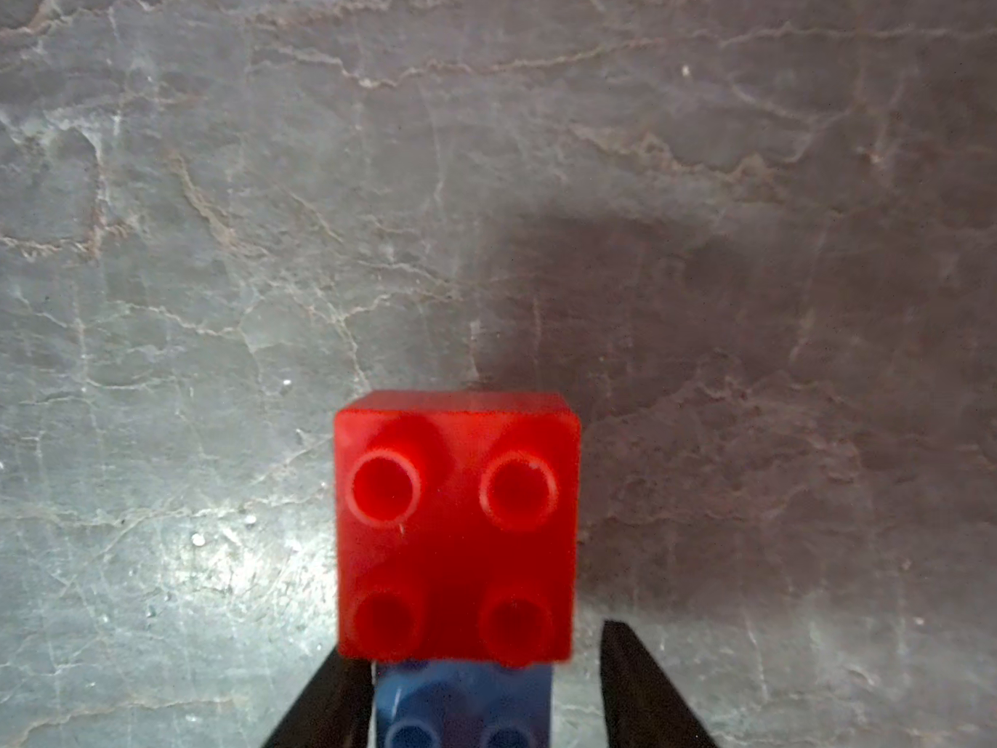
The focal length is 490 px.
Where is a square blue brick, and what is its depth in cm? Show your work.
Position in the image: (462, 716)
Opposite edges: (376, 715), (549, 720)
Size in the image = sqrt((549 - 376)^2 + (720 - 715)^2) = 173 px
Physical size ≈ 3.0 cm
Depth = focal length * physical size / size in the image = 490 * 3.0 / 173 = 8.5 cm
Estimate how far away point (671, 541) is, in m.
0.12
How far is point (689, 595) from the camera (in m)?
0.12
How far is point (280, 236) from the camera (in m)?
0.12
